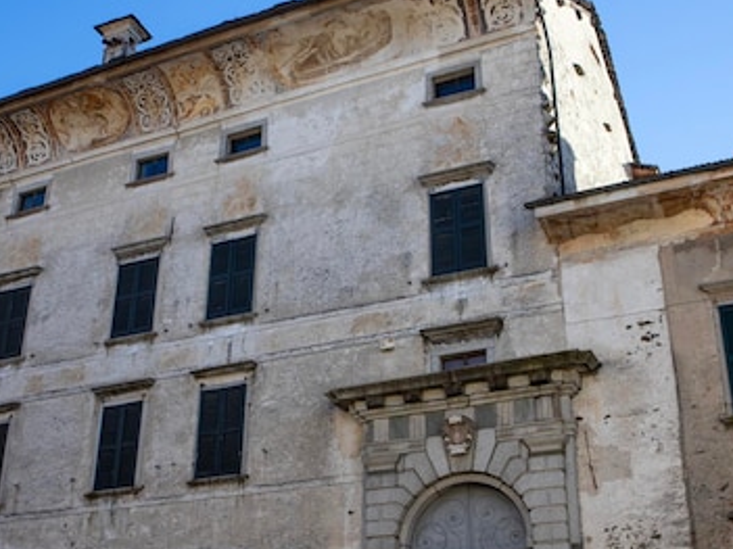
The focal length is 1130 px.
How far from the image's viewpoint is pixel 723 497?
1527cm

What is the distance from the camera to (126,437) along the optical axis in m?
19.8

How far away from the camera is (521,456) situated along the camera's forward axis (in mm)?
16557

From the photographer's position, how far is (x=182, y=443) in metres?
19.3

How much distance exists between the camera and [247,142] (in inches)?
868

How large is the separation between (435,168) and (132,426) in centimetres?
703

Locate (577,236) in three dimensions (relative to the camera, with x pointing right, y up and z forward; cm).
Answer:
(326, 58, 1782)

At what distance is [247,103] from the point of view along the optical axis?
22.2 meters

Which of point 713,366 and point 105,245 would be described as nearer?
point 713,366

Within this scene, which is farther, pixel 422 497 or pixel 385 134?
pixel 385 134

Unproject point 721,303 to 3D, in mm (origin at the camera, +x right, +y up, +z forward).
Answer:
(5041, -422, 16509)

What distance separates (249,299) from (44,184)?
22.0 ft

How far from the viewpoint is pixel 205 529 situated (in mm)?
18295

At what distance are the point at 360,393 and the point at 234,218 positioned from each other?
496 centimetres

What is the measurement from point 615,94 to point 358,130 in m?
6.70

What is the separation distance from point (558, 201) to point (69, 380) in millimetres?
9703

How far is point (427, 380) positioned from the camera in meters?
17.3

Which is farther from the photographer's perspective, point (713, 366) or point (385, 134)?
point (385, 134)

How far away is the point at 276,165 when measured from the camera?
21186 millimetres

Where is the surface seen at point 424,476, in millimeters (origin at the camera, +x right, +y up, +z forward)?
(875, -3048, 17023)

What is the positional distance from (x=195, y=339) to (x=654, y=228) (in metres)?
8.10
